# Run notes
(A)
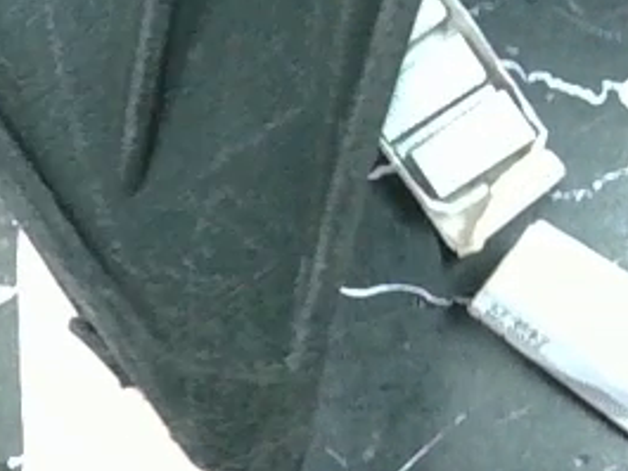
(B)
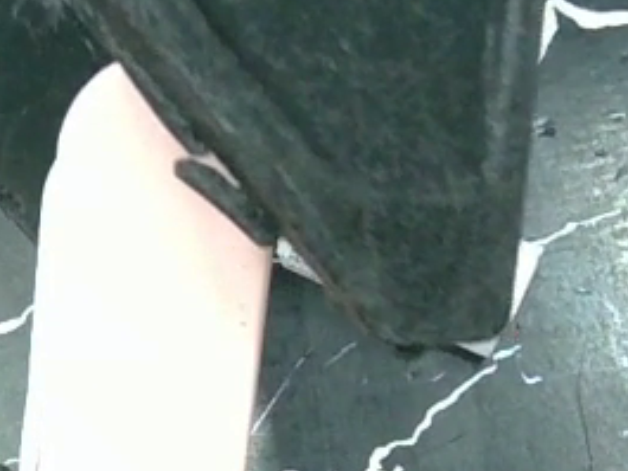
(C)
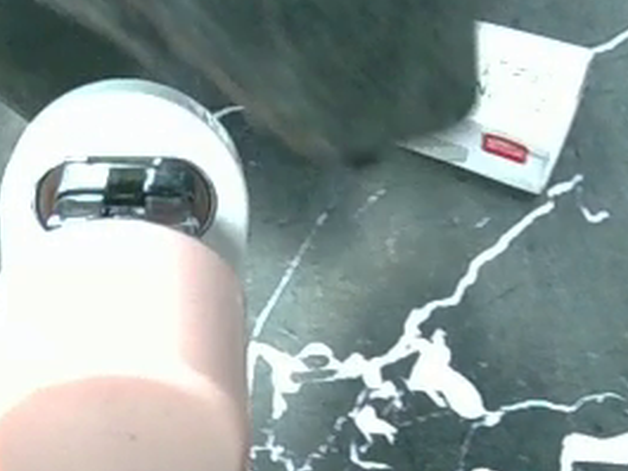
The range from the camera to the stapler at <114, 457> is 94 mm.
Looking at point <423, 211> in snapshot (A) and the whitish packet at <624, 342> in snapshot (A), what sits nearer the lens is the whitish packet at <624, 342> in snapshot (A).
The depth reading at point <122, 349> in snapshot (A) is 102 mm.
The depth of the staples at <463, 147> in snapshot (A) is 231 mm.
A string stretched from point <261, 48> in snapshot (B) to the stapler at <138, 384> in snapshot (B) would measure 41 mm.
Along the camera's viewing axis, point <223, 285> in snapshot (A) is 104 mm out.
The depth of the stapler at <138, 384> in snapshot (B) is 102 mm.
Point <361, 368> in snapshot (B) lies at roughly 252 mm from the camera.
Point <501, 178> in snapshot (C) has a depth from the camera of 211 mm.
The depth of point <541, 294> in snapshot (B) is 254 mm.
